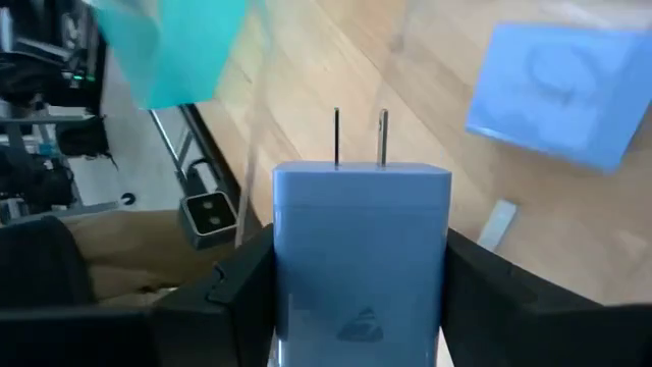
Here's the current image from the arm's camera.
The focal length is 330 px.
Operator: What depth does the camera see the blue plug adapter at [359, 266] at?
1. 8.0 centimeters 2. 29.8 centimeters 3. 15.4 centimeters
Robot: 1. 8.0 centimeters
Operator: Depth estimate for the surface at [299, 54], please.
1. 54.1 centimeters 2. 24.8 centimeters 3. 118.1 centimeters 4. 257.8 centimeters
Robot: 2. 24.8 centimeters
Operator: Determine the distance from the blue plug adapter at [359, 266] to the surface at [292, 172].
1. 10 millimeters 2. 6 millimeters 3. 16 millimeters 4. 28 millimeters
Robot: 4. 28 millimeters
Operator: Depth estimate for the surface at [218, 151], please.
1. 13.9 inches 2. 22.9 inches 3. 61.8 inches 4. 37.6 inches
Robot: 1. 13.9 inches
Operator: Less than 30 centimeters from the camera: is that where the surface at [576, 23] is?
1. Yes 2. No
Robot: 1. Yes
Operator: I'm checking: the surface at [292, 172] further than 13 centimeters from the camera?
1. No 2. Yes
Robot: 1. No
